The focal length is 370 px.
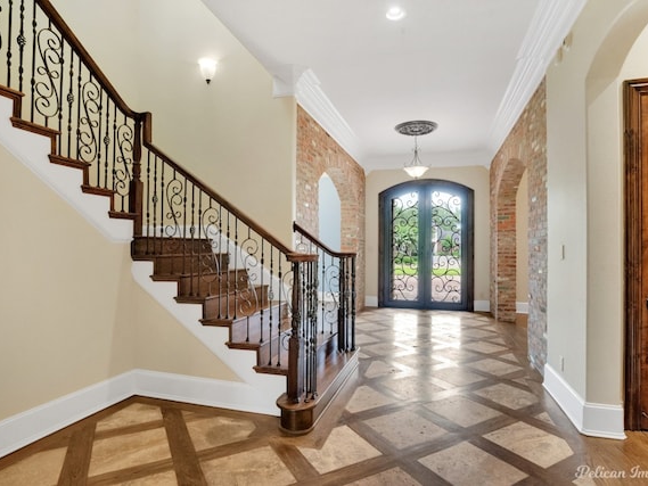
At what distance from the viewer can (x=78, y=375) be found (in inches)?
108

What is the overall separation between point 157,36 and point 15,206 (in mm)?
3406

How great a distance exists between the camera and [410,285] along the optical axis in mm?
7697

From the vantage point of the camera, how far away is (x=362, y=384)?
3420 mm

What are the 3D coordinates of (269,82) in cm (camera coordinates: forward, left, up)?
(427, 63, 185)

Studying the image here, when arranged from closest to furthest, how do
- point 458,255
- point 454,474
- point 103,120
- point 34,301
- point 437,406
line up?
1. point 454,474
2. point 34,301
3. point 437,406
4. point 103,120
5. point 458,255

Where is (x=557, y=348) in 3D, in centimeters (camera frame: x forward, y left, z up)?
(309, -193, -88)

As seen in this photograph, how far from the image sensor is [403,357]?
4.21 metres

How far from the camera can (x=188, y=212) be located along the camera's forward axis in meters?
4.71

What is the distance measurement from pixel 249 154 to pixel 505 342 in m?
4.08

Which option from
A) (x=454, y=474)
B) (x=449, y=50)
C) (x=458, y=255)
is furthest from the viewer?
(x=458, y=255)

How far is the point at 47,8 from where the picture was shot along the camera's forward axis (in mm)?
2639

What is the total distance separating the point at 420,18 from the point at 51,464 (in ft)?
13.1

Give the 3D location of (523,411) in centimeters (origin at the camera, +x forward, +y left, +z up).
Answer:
(285, -152, -129)

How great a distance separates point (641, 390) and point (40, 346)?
160 inches

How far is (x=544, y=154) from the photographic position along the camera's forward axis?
3.51 metres

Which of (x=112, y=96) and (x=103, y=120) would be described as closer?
(x=112, y=96)

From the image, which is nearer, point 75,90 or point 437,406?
point 437,406

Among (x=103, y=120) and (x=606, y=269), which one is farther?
(x=103, y=120)

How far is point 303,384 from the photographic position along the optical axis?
109 inches

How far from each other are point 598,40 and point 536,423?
261cm

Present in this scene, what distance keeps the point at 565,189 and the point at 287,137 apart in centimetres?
276

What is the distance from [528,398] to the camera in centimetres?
309
